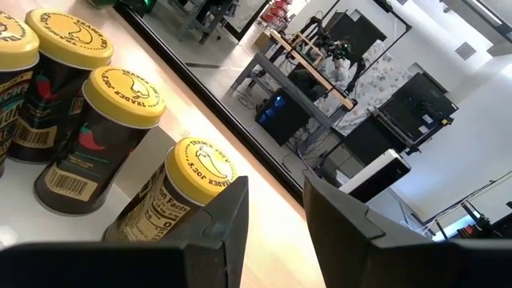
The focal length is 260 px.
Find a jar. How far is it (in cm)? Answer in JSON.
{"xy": [123, 109], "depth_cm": 15.4}
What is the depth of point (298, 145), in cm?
347.9
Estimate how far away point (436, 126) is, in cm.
285.0
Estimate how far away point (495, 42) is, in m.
3.295
